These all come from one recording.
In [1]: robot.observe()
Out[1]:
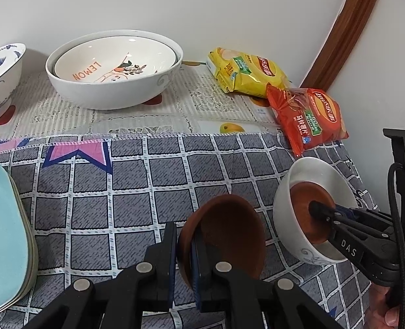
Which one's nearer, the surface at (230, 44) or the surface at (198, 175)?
the surface at (198, 175)
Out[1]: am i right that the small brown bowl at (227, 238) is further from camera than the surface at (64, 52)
no
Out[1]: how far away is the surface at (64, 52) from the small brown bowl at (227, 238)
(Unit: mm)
335 millimetres
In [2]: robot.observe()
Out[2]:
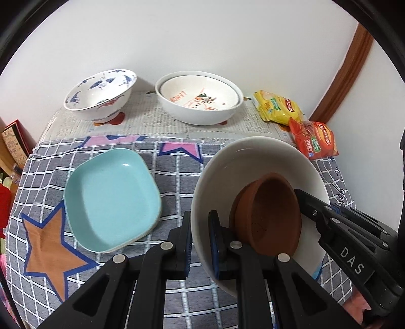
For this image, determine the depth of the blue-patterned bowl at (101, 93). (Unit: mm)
312 millimetres
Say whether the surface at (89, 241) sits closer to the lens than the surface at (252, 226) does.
no
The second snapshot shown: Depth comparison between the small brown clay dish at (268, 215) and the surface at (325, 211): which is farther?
the small brown clay dish at (268, 215)
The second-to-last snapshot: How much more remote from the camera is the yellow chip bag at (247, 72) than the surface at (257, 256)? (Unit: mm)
191 millimetres
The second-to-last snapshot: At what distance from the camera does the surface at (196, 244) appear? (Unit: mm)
91 millimetres
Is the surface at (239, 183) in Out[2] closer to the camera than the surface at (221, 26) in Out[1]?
yes
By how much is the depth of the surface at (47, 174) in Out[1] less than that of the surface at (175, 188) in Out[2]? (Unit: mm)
81 millimetres
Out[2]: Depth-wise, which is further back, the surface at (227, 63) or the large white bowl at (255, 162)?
the surface at (227, 63)
